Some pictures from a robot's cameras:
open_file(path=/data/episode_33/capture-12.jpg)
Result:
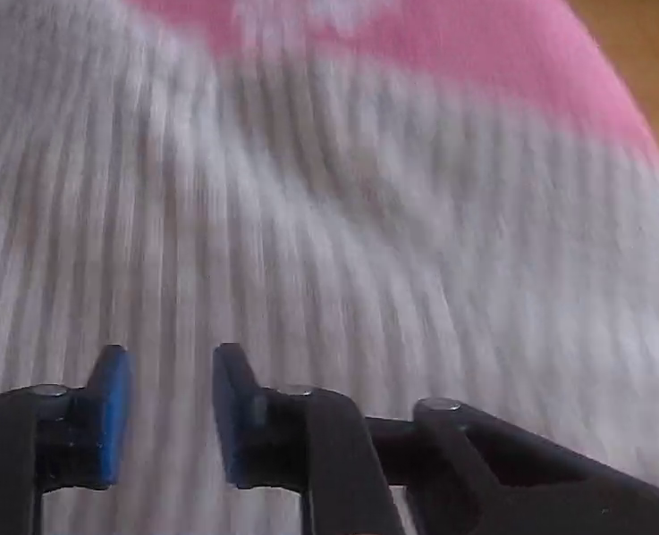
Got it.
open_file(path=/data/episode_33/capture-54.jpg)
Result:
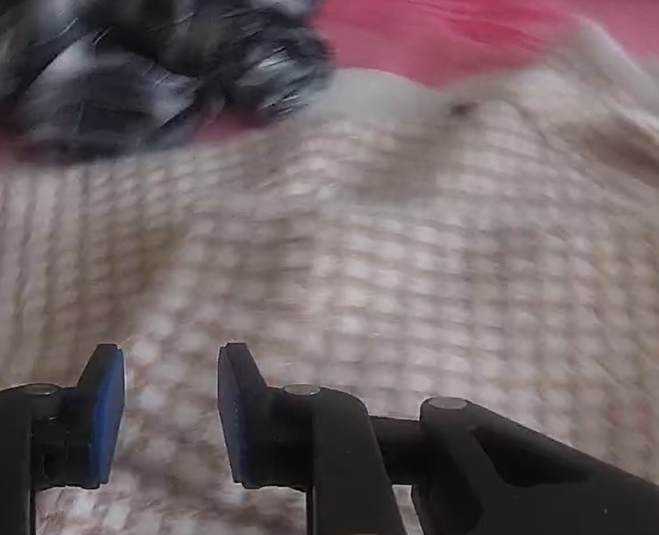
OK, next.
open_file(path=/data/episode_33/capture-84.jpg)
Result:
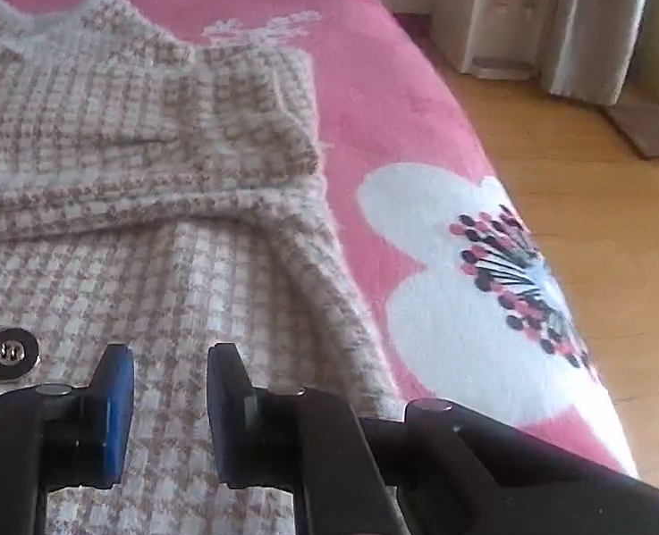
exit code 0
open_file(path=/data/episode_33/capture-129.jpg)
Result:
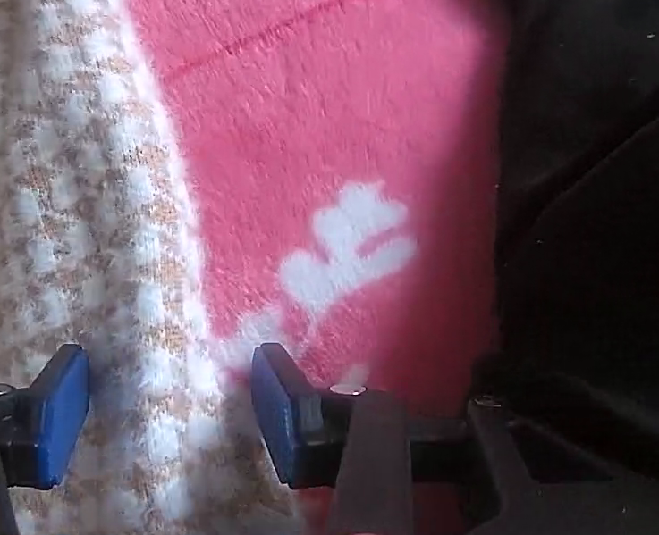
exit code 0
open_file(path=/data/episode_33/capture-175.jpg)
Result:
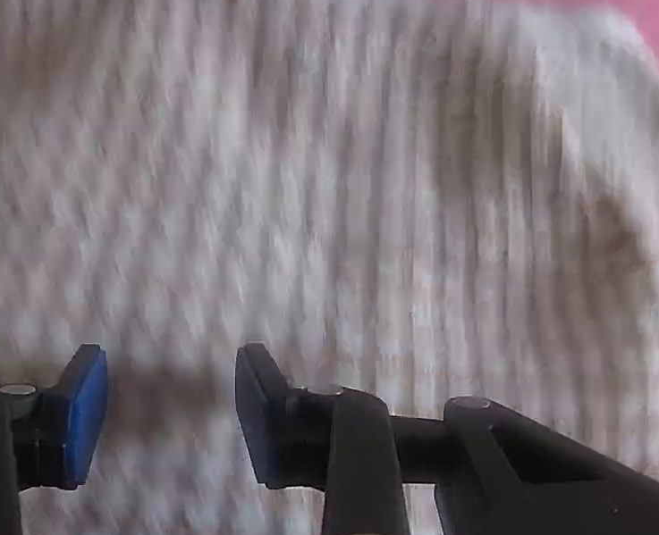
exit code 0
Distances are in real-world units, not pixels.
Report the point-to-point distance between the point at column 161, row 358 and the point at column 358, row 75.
129 mm
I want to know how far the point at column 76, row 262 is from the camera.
181 mm
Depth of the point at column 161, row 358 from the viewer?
171 mm
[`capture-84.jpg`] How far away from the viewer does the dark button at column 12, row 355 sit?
273 mm
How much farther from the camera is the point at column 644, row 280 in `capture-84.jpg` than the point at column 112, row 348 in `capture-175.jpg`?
1017 mm
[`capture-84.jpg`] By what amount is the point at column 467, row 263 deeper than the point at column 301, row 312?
58 mm
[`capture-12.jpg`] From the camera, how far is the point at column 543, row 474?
81 mm
